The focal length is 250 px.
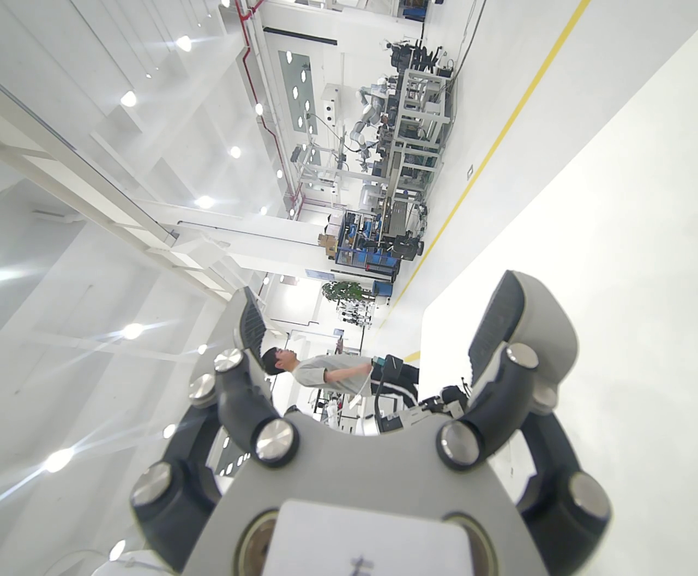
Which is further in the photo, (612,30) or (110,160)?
(110,160)

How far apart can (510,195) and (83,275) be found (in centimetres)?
568.2

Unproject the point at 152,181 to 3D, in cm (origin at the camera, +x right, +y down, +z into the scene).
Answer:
(-355.0, -144.1, 396.3)

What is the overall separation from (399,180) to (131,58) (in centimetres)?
404.8

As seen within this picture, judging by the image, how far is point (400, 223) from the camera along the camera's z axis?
14.846 feet

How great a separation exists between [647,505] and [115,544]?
7.536m

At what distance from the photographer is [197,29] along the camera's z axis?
157.79 inches

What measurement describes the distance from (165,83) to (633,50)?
18.155ft

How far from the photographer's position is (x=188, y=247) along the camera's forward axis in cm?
452.9

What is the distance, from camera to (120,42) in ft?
10.055

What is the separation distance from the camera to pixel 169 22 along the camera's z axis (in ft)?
11.643

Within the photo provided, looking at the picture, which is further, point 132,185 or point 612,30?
point 132,185

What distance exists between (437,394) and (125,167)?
4921 millimetres

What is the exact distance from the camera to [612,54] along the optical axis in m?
1.114

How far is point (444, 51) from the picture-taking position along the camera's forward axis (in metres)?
4.080

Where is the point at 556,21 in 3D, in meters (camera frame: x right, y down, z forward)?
(1.184, -1.575, 1.535)

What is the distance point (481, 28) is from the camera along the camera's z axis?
284.2 centimetres

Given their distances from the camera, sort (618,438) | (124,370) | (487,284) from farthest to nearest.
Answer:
(124,370) > (487,284) > (618,438)

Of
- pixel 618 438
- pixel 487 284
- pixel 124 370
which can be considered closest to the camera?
pixel 618 438

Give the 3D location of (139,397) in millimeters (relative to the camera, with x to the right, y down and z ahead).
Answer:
(-4153, 2302, 4384)

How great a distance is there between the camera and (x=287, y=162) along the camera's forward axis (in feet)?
21.128

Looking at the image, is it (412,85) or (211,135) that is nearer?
(412,85)

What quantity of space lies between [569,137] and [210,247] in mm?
5522
